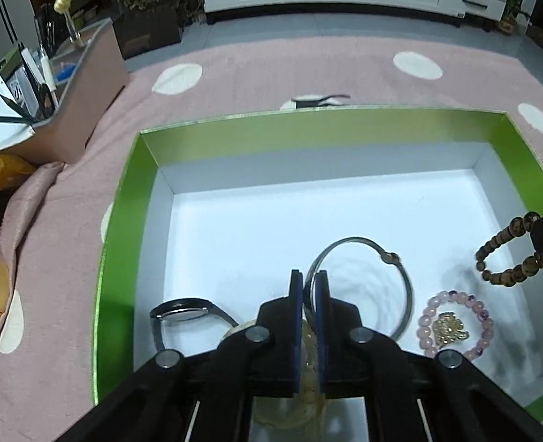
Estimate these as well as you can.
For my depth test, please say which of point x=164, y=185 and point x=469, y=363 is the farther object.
point x=164, y=185

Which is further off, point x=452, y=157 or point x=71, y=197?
point x=71, y=197

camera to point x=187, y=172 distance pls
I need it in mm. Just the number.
206

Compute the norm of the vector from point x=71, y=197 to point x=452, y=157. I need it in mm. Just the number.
362

